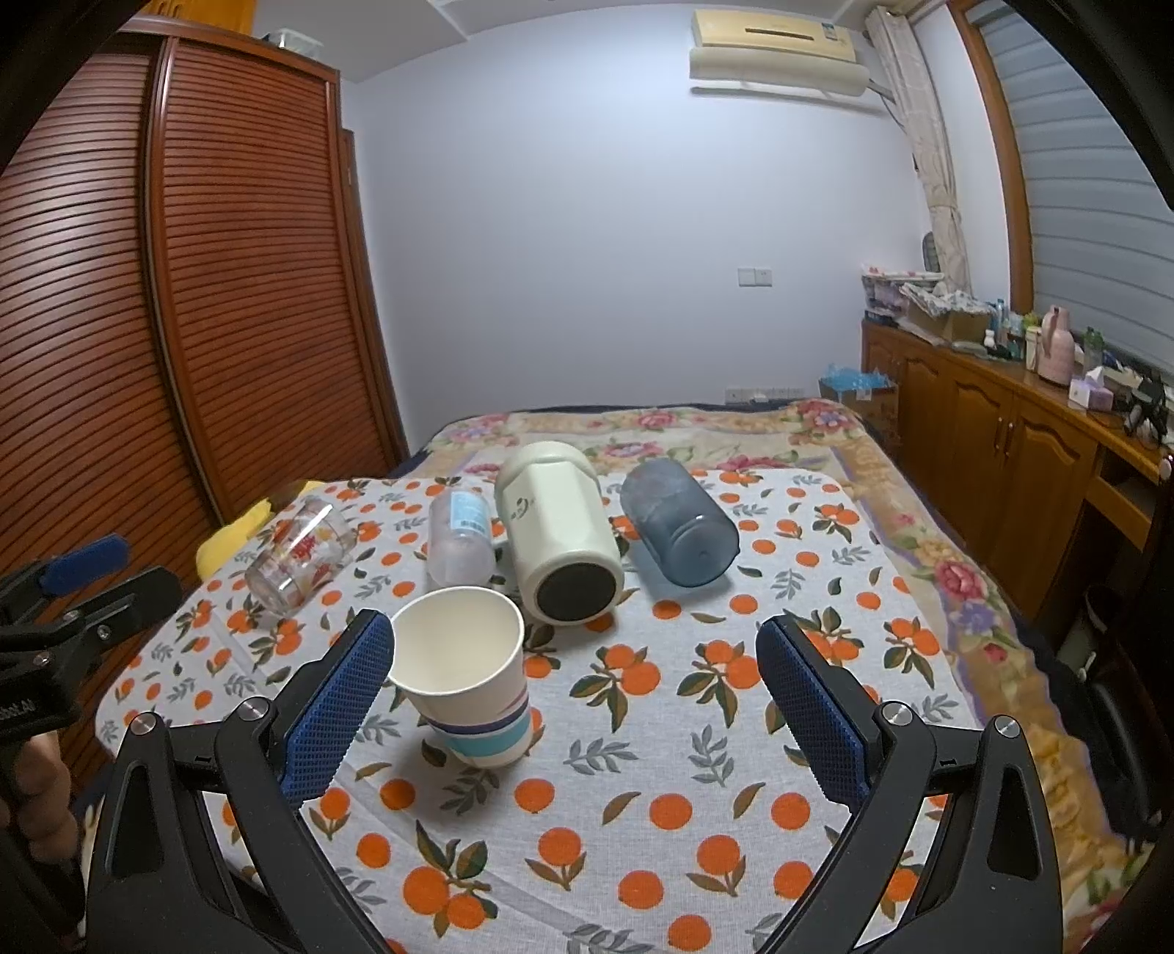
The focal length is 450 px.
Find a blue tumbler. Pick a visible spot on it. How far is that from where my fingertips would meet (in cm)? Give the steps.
Where the fingertips would meet: pixel (578, 611), depth ≈ 12.9 cm
Blue tumbler: pixel (690, 538), depth ≈ 30.3 cm
Ahead = object depth − fingertip depth = 30.3 − 12.9 = 17.4 cm
Right of the fingertips ≈ 7.9 cm
Down from the fingertips ≈ -0.1 cm
Distance = √(ahead² + right² + down²) = √(17.4² + 7.9² + (-0.1)²) = 19.1 cm
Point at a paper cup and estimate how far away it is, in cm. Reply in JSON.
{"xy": [458, 637], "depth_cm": 22.5}
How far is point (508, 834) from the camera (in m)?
0.173
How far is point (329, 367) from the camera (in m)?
1.128
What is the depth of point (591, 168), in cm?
173.2
